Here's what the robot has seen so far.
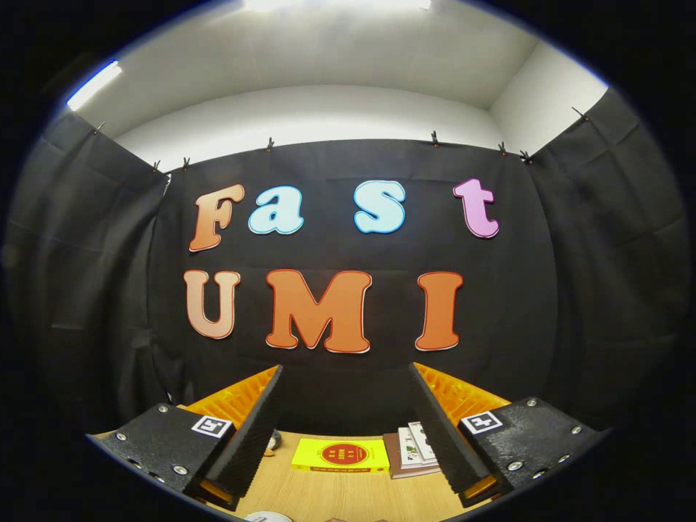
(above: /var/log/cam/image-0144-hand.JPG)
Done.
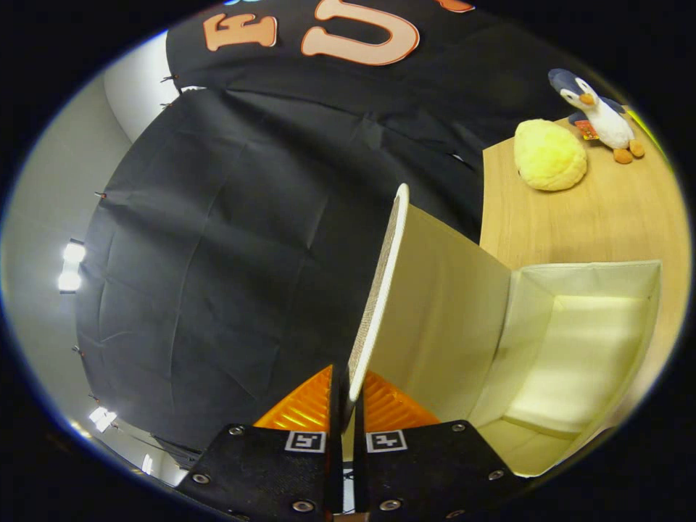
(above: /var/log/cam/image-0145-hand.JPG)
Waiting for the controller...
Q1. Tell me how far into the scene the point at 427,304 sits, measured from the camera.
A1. Around 16.8 cm

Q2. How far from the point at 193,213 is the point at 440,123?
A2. Around 97.6 cm

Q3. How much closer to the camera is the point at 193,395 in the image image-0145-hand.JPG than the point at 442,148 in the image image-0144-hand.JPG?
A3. 27.7 cm

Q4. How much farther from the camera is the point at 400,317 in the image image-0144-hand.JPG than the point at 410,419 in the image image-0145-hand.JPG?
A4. 65.7 cm

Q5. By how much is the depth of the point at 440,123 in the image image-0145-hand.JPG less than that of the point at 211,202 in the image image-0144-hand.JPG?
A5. 23.9 cm

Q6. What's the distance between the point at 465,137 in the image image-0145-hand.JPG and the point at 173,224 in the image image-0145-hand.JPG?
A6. Around 115.1 cm

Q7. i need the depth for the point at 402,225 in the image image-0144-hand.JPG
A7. Around 81.3 cm

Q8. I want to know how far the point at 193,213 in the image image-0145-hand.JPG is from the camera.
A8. Around 69.4 cm

